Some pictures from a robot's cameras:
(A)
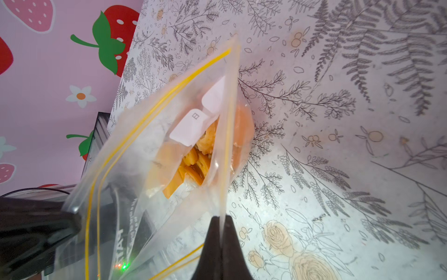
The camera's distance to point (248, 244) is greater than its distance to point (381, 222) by 0.063 meters.
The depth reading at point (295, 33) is 0.161 meters.
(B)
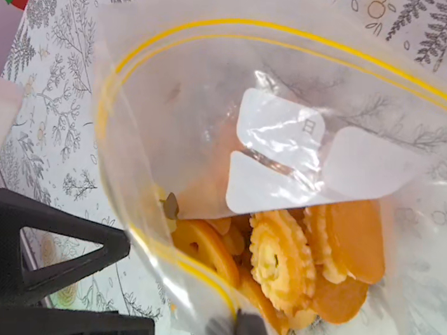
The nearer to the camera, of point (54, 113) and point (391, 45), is point (391, 45).
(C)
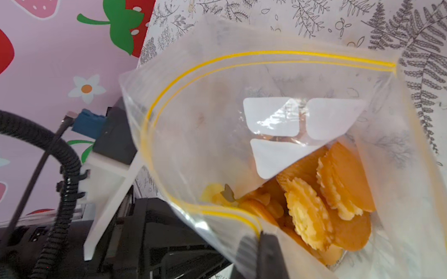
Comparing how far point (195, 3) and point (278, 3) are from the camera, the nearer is point (278, 3).
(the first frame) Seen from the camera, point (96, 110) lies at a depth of 0.474 meters.
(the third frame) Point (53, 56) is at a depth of 0.522 meters.
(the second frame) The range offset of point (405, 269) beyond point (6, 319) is 0.050 meters.
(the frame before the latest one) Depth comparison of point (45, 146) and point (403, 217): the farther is point (45, 146).
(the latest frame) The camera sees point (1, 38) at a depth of 0.471 meters.
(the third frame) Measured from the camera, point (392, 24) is 0.169 meters away.
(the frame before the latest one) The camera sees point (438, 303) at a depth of 0.190 meters.
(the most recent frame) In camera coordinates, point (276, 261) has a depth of 0.085 meters.
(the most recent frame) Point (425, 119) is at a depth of 0.158 meters.
